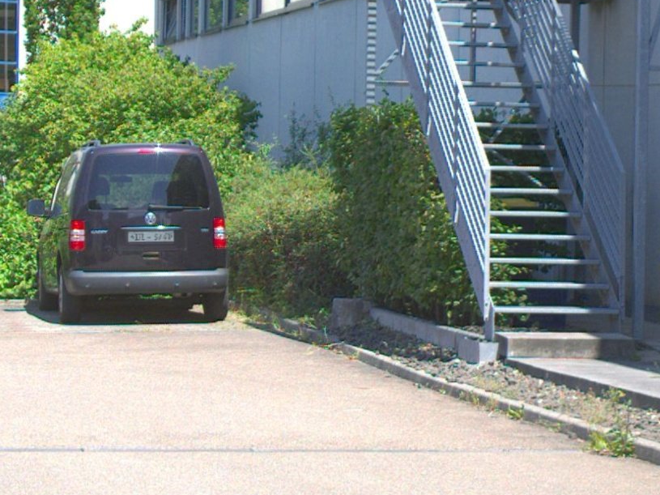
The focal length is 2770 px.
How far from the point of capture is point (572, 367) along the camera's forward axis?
20.4 meters

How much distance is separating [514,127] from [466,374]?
576 centimetres

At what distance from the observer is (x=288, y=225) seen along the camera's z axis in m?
29.1

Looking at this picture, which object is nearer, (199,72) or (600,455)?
(600,455)

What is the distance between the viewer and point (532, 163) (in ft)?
88.0

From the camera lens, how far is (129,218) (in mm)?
28025

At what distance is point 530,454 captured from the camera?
1663 cm

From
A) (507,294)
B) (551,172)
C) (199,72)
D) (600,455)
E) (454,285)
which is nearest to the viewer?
(600,455)

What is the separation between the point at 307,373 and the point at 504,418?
4.15 meters

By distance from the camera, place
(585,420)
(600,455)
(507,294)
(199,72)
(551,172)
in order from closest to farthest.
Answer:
(600,455), (585,420), (507,294), (551,172), (199,72)

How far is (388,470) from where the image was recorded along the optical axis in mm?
15342

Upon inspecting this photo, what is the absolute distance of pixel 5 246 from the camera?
3223 centimetres

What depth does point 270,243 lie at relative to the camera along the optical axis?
30818 mm

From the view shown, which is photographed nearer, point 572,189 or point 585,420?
point 585,420

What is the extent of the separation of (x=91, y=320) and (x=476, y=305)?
6388 mm

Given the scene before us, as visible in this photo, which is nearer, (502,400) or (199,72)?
(502,400)

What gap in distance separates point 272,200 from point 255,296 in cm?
183

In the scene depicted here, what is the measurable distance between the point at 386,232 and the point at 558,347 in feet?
15.9

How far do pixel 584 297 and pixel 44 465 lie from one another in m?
9.15

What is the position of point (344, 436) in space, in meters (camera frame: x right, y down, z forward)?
(0.09, 1.17, 17.37)

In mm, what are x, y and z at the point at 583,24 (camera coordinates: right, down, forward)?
(2146, -1873, 23655)

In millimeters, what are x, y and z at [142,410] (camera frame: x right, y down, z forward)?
(-1298, 1125, 19255)

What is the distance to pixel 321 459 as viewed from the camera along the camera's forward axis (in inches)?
625
